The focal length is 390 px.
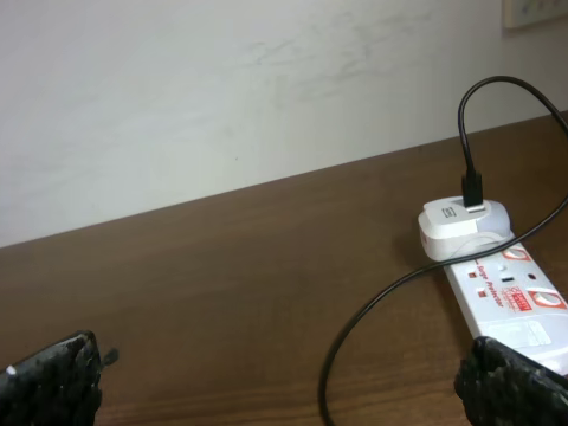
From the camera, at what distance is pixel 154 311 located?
0.414 meters

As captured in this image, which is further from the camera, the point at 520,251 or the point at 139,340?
the point at 139,340

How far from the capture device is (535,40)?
0.530m

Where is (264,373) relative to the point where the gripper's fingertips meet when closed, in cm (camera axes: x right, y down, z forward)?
(-1.6, 9.3, 21.2)

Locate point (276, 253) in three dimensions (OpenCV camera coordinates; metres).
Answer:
(-0.009, 0.047, 0.448)

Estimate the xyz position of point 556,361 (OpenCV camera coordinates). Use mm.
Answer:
(168, 92, 234)

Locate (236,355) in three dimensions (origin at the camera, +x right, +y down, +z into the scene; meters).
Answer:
(-0.041, 0.122, 0.330)

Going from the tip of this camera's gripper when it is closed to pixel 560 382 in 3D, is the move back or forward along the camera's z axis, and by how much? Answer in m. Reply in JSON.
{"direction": "back", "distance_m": 0.027}

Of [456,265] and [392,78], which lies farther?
[392,78]

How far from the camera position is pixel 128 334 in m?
0.392

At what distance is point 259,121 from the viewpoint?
58.8 cm

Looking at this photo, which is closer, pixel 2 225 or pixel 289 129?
pixel 289 129

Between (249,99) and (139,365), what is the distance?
38.8cm

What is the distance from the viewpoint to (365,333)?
12.37 inches

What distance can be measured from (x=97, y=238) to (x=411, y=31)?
22.28 inches

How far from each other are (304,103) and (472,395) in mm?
525

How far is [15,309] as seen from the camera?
49.4cm

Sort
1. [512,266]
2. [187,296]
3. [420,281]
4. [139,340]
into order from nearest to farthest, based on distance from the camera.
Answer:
1. [512,266]
2. [420,281]
3. [139,340]
4. [187,296]

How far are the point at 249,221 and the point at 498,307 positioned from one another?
13.15 inches

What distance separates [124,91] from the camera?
22.33 inches

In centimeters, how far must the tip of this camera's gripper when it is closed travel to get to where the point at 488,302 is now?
23.7

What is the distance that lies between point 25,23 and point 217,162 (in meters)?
0.321

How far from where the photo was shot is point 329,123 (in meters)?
0.589

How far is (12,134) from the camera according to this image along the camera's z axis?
596 mm

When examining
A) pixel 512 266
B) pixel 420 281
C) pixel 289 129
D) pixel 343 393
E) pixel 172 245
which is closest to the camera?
pixel 343 393

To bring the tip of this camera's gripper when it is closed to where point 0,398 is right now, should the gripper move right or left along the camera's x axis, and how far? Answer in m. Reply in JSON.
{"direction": "left", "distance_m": 0.047}
